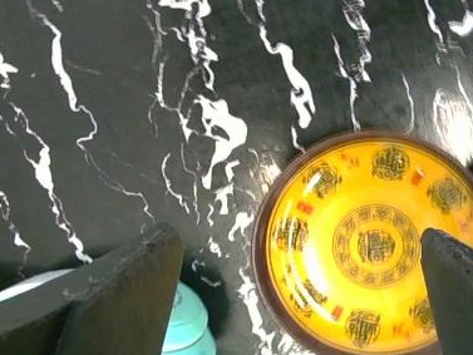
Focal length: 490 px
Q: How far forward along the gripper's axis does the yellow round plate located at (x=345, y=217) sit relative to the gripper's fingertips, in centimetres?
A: 9.7 cm
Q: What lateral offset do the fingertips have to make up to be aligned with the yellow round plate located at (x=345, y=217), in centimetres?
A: right: 2.4 cm
